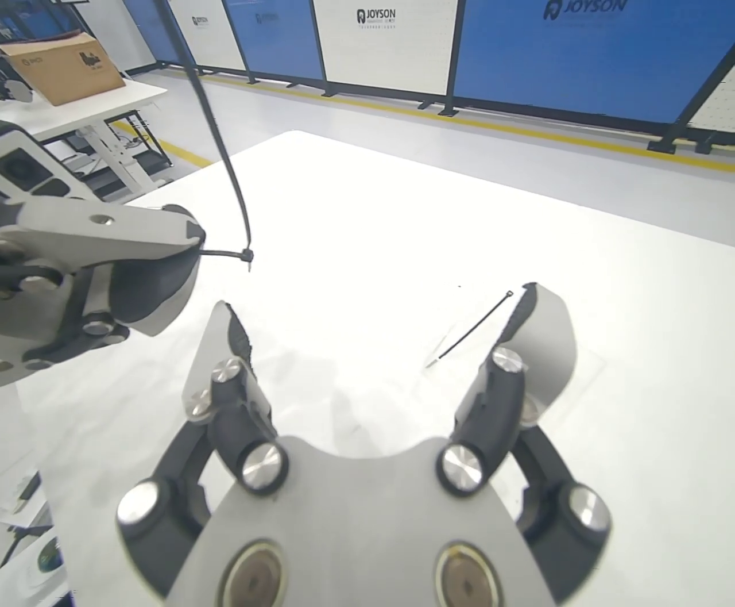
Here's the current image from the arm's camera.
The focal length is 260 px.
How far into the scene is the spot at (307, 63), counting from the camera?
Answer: Its depth is about 2476 mm.
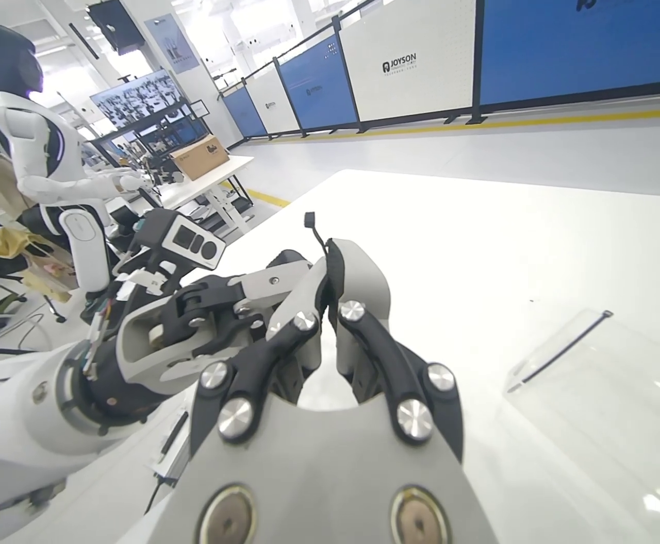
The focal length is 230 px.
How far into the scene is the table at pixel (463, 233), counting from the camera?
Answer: Its depth is about 352 mm.
